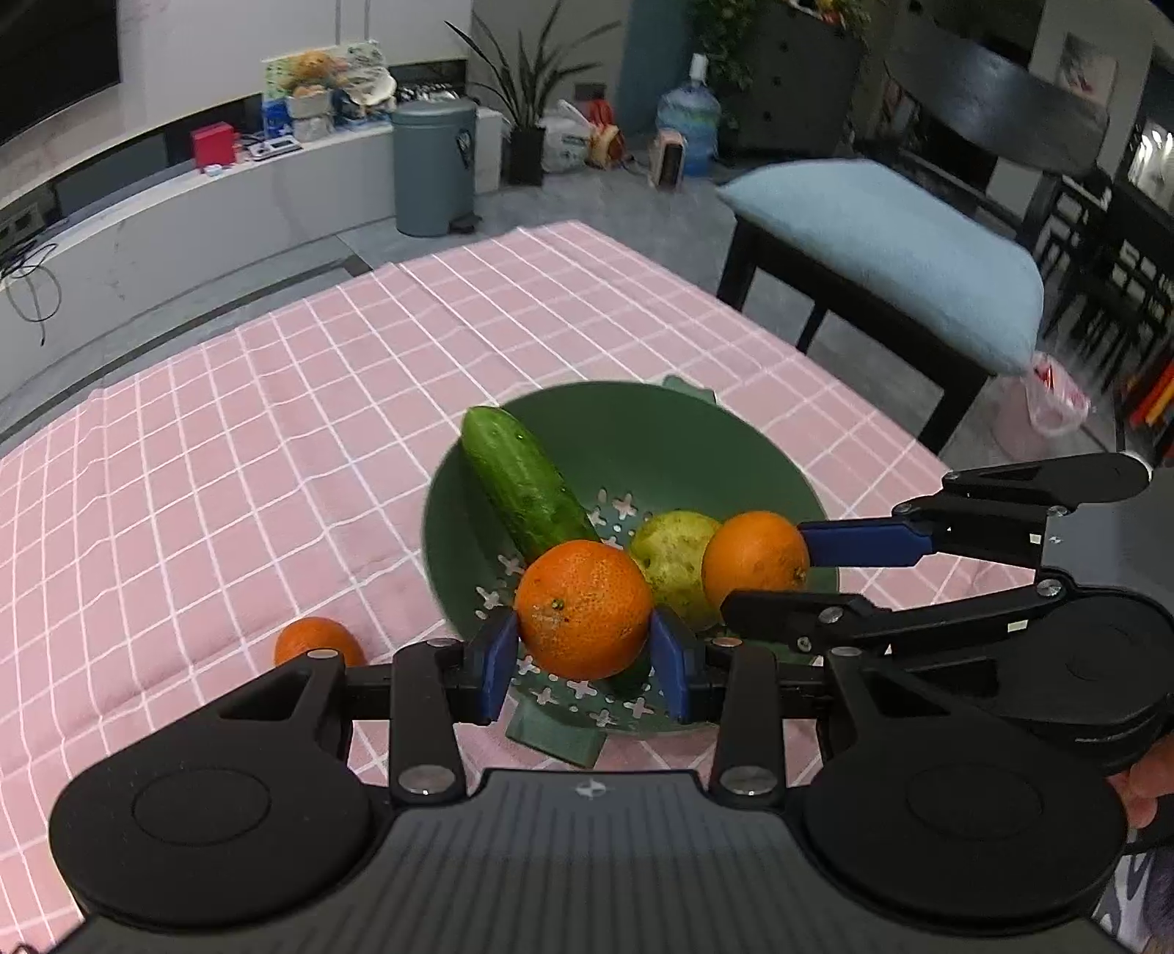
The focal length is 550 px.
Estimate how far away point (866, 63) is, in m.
2.26
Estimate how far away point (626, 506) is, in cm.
34.6
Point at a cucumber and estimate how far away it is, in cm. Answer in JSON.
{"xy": [527, 492], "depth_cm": 24.3}
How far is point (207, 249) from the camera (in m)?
1.15
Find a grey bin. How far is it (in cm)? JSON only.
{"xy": [434, 140], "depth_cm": 122.1}
